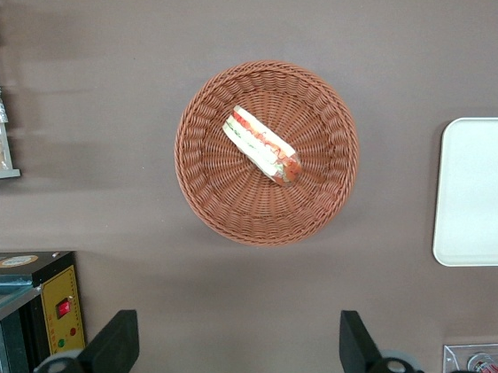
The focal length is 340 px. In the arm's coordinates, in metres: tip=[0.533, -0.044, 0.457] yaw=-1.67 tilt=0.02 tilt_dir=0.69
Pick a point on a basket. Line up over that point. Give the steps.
Basket: at (212, 197)
Spot straight below the gripper: (263, 197)
Gap right in the picture ≈ -0.088 m
Gap up in the picture ≈ 0.003 m
Picture right, in the arm's axes = (cos(yaw), sin(yaw)) = (cos(-1.67), sin(-1.67)) = (-0.099, -0.995)
Picture up, in the arm's axes = (-sin(yaw), cos(yaw)) = (0.995, -0.099)
Move = gap right × picture right + gap up × picture up = -0.088 × (-0.099, -0.995) + 0.003 × (0.995, -0.099) = (0.012, 0.087) m
Target = tip + move = (0.533, -0.044) + (0.012, 0.087) = (0.545, 0.043) m
Distance to move = √(0.012² + 0.087²) = 0.088 m
Lined up to begin with (within 0.02 m)? 0.088 ≥ 0.02, so no
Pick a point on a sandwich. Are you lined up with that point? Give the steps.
Sandwich: at (262, 146)
Spot straight below the gripper: (263, 197)
Gap right in the picture ≈ 0.003 m
Gap up in the picture ≈ 0.086 m
Picture right, in the arm's axes = (cos(yaw), sin(yaw)) = (cos(-1.67), sin(-1.67)) = (-0.099, -0.995)
Picture up, in the arm's axes = (-sin(yaw), cos(yaw)) = (0.995, -0.099)
Move = gap right × picture right + gap up × picture up = 0.003 × (-0.099, -0.995) + 0.086 × (0.995, -0.099) = (0.085, -0.011) m
Target = tip + move = (0.533, -0.044) + (0.085, -0.011) = (0.618, -0.055) m
Distance to move = √(0.085² + (-0.011)²) = 0.086 m
Lined up (within 0.02 m)? 0.086 ≥ 0.02, so no
